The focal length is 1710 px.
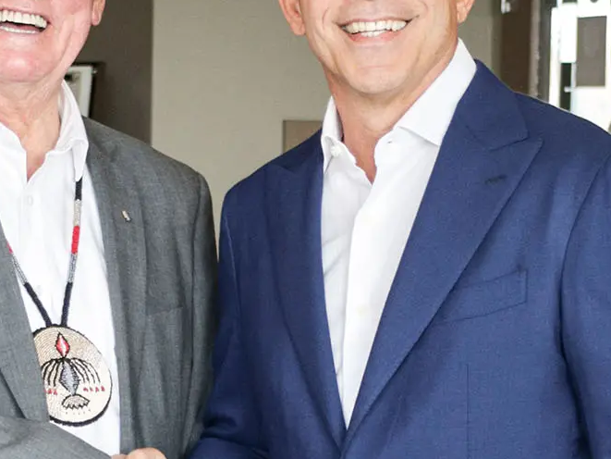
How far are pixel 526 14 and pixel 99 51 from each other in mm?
1511

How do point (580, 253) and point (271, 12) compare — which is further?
point (271, 12)

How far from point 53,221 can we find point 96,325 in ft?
0.47

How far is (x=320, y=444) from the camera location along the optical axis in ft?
6.58

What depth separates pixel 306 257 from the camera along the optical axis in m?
2.08

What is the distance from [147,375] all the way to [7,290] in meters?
0.24

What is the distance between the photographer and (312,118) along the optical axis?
5690 millimetres

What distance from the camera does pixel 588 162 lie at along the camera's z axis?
75.4 inches

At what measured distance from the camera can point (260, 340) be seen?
83.5 inches

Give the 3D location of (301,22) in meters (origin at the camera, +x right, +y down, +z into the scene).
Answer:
(0.00, -0.26, 2.17)

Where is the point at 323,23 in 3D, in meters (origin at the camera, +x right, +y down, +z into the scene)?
(0.02, -0.25, 2.09)

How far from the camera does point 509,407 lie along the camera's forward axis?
6.26ft

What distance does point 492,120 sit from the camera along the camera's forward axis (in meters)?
2.03

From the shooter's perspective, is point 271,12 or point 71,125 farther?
point 271,12

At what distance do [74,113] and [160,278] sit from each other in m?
0.24

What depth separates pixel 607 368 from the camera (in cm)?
186

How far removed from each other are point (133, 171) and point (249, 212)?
0.19 m

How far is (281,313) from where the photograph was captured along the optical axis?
209 centimetres

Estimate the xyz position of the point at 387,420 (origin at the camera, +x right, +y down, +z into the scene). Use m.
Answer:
(0.09, 0.21, 1.94)

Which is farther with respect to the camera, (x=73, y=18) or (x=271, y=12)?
(x=271, y=12)

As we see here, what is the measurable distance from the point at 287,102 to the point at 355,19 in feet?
11.9
